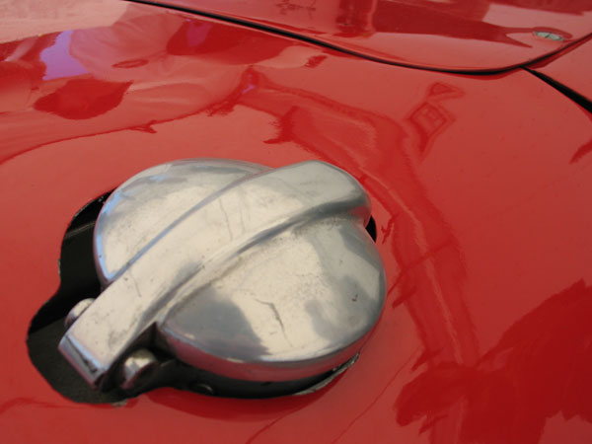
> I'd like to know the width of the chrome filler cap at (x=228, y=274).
10.8 centimeters
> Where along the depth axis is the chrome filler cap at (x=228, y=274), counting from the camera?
29.0 centimeters
